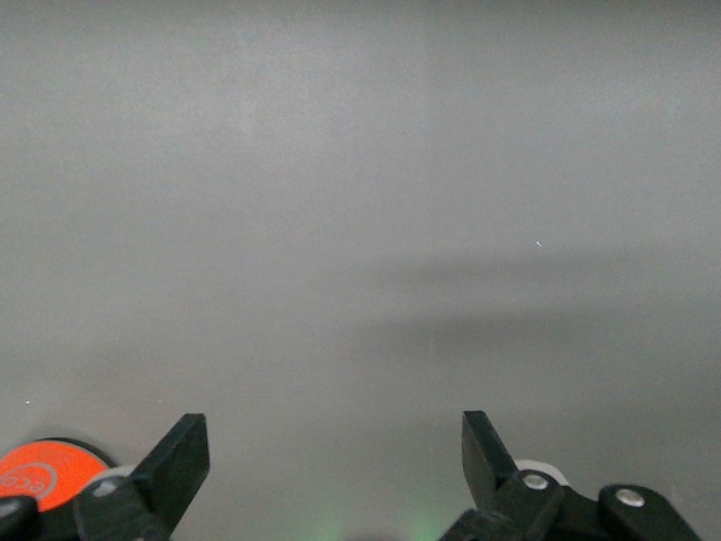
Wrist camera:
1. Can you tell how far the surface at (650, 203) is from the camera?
53 cm.
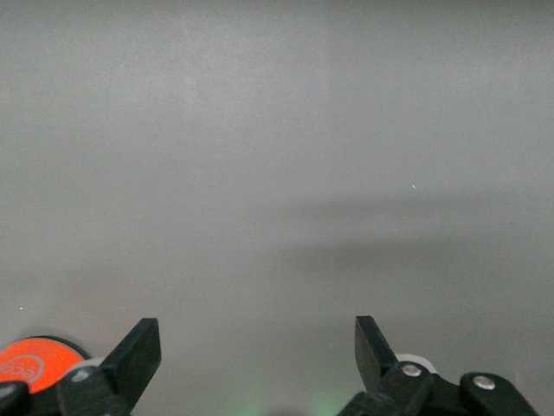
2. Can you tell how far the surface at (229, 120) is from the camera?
52 cm.
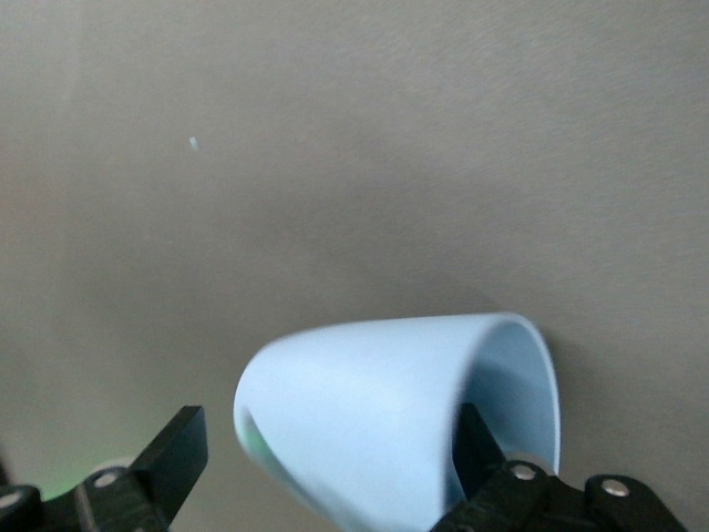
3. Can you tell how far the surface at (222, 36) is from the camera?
22 cm.
